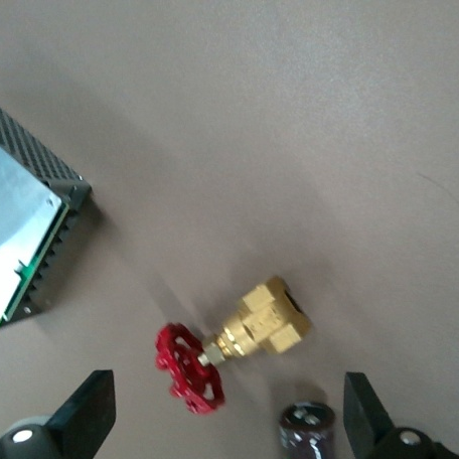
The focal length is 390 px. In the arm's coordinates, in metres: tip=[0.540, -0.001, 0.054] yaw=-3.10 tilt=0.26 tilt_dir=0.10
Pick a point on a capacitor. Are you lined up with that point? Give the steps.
Capacitor: at (306, 443)
Spot straight below the gripper: (252, 360)
Error right in the picture ≈ 0.028 m
Error up in the picture ≈ -0.040 m
Picture right, in the arm's axes = (cos(yaw), sin(yaw)) = (cos(-3.10), sin(-3.10)) = (-0.999, -0.042)
Picture up, in the arm's axes = (-sin(yaw), cos(yaw)) = (0.042, -0.999)
Move = error right × picture right + error up × picture up = 0.028 × (-0.999, -0.042) + (-0.040) × (0.042, -0.999) = (-0.030, 0.039) m
Target = tip + move = (0.540, -0.001) + (-0.030, 0.039) = (0.510, 0.038) m
Distance to move = √((-0.030)² + 0.039²) = 0.049 m
Lined up (within 0.02 m)? 0.049 ≥ 0.02, so no
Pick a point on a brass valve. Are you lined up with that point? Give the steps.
Brass valve: at (236, 347)
Spot straight below the gripper: (252, 360)
Error right in the picture ≈ -0.008 m
Error up in the picture ≈ 0.007 m
Picture right, in the arm's axes = (cos(yaw), sin(yaw)) = (cos(-3.10), sin(-3.10)) = (-0.999, -0.042)
Picture up, in the arm's axes = (-sin(yaw), cos(yaw)) = (0.042, -0.999)
Move = error right × picture right + error up × picture up = -0.008 × (-0.999, -0.042) + 0.007 × (0.042, -0.999) = (0.008, -0.007) m
Target = tip + move = (0.540, -0.001) + (0.008, -0.007) = (0.548, -0.008) m
Distance to move = √(0.008² + (-0.007)²) = 0.011 m
Lined up (within 0.02 m)? 0.011 < 0.02, so yes
